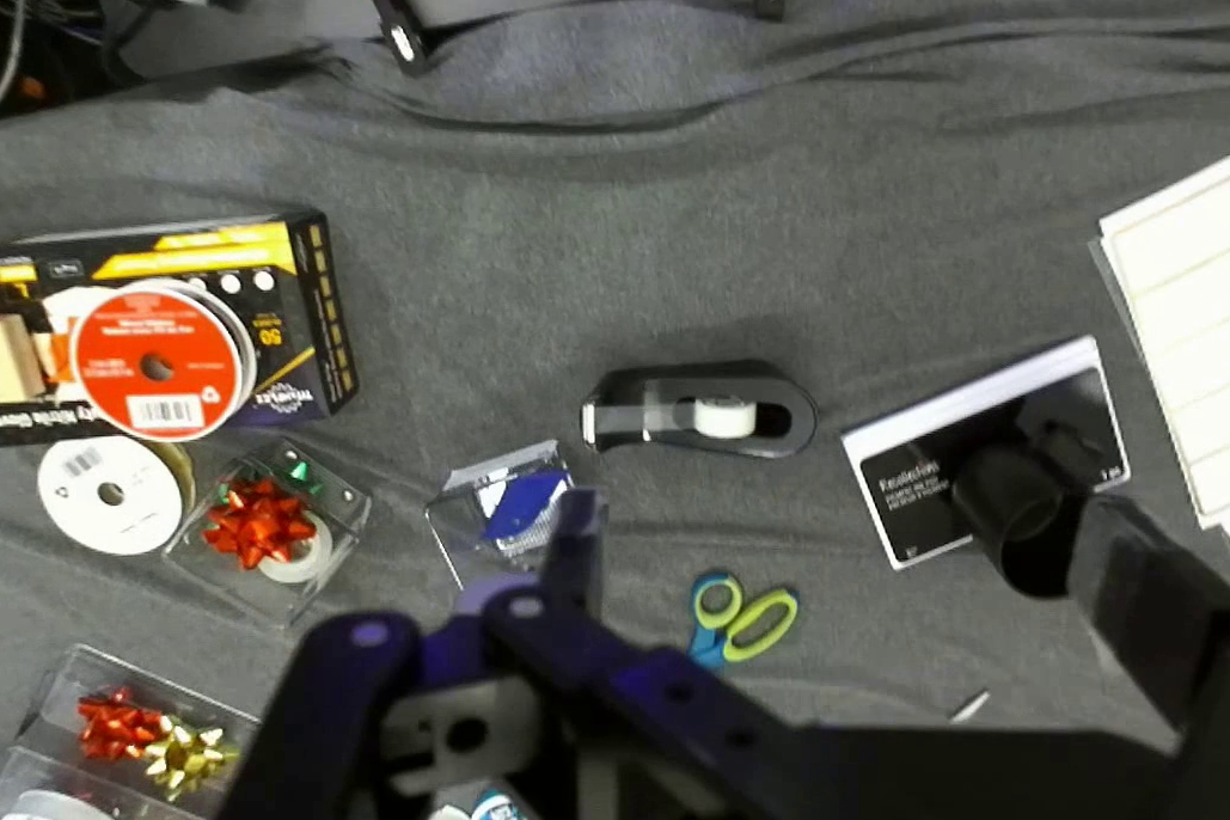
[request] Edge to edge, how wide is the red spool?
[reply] Around 9.7 cm across.
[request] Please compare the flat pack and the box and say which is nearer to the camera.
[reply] The box is nearer.
